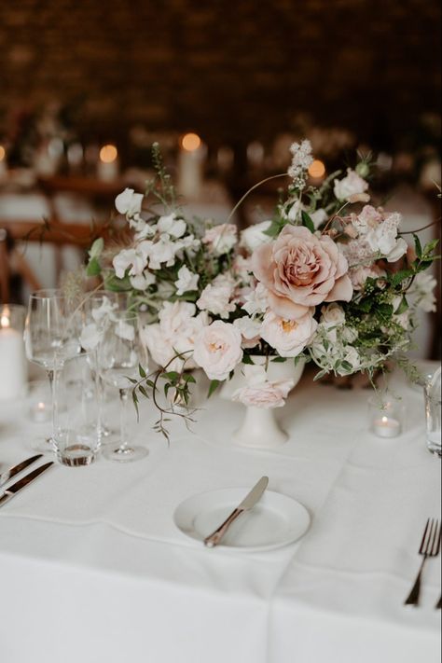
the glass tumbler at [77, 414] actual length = 0.15 m
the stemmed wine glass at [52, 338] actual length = 0.21 m
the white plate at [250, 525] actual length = 0.16 m
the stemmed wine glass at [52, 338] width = 0.07 m
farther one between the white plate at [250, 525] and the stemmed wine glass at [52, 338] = The stemmed wine glass
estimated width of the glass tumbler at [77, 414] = 0.06 m
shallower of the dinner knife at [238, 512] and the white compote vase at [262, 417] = The dinner knife
